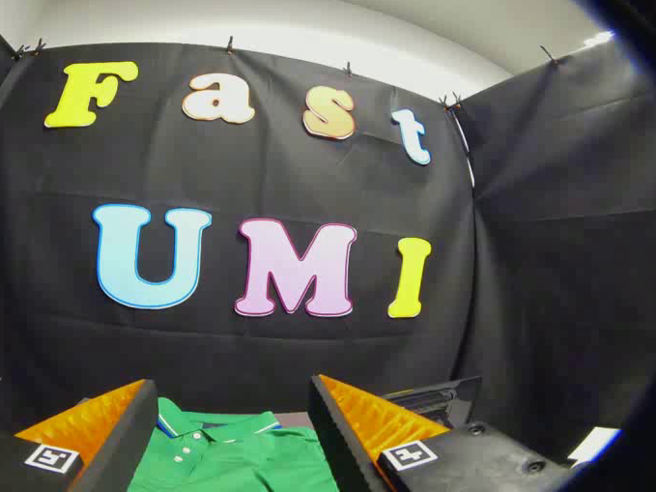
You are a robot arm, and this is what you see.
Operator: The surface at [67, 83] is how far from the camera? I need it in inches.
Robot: Roughly 24.1in
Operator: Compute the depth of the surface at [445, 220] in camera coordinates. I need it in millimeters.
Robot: Roughly 1227mm
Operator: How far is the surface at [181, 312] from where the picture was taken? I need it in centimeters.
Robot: Roughly 74.1cm
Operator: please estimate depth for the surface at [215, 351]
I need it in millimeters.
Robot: Roughly 772mm
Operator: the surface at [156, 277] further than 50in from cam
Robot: No
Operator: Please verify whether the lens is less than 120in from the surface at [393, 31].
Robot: Yes
